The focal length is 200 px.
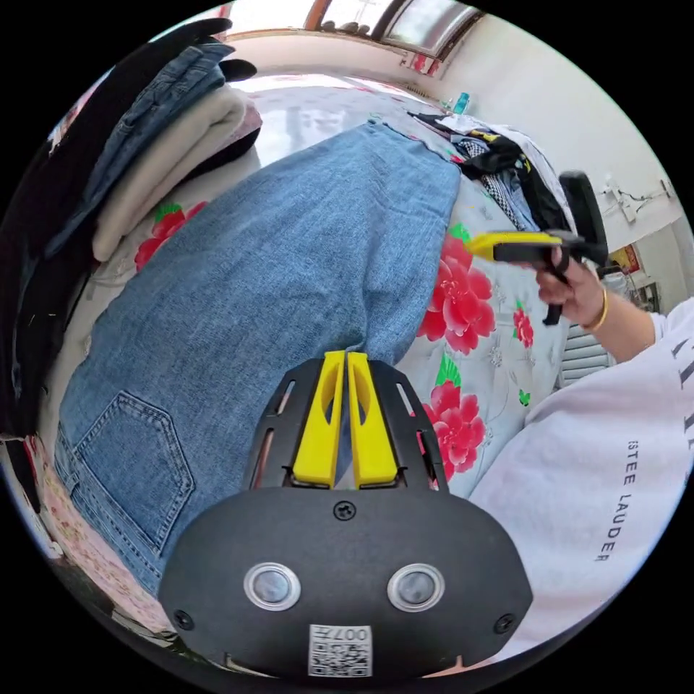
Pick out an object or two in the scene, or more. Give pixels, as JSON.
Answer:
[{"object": "long blue denim jeans", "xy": [274, 288]}, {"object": "flowered quilted bedspread", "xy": [492, 354]}]

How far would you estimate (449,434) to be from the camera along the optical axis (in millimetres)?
198

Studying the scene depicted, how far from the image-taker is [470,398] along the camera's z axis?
0.211 m

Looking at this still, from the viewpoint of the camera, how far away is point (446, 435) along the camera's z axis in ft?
0.647

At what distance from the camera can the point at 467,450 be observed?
203mm

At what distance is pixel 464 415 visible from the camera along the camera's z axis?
0.676ft

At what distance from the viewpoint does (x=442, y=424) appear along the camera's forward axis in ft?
0.647
